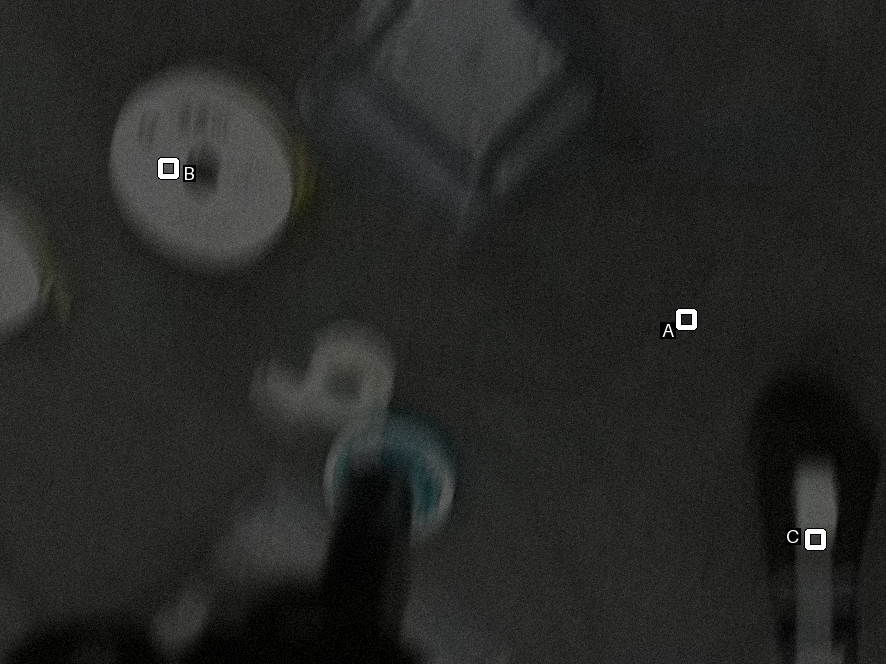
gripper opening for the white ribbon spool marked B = 0.10 meters.
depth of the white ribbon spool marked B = 0.63 meters.
